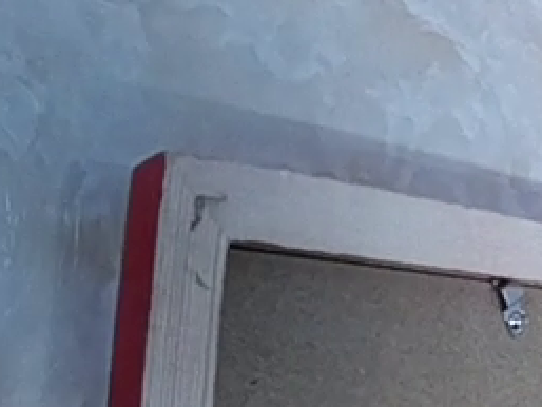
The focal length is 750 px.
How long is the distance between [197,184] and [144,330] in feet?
0.095

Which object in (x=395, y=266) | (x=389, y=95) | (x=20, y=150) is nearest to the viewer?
(x=20, y=150)

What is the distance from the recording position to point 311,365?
158 mm

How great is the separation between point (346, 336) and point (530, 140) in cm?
9.6

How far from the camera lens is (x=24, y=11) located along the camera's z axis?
5.83 inches

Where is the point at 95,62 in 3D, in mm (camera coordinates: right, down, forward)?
(-37, -30, 155)

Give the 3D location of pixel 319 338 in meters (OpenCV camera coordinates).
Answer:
(0.011, 0.029, 0.160)

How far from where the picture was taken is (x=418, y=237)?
0.166 metres

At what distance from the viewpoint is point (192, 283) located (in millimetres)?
138

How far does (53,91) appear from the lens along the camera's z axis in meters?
0.149

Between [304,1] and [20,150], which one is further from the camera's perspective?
[304,1]

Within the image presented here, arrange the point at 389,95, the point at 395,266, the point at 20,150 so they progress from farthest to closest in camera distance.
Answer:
1. the point at 389,95
2. the point at 395,266
3. the point at 20,150

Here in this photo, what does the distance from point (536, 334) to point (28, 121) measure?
0.142 metres

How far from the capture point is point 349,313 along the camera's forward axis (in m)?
0.165

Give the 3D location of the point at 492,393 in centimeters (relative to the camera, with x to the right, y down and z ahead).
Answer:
(5.8, 4.9, 18.4)

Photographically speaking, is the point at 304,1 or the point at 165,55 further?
the point at 304,1

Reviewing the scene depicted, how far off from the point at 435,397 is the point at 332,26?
0.096m

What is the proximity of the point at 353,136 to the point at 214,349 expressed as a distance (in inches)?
2.83

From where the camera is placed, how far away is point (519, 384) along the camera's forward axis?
0.623ft

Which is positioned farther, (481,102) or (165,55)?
(481,102)

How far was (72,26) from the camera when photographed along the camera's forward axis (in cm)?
15.3

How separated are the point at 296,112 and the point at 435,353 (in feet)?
0.220

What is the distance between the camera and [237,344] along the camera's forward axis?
0.493 feet
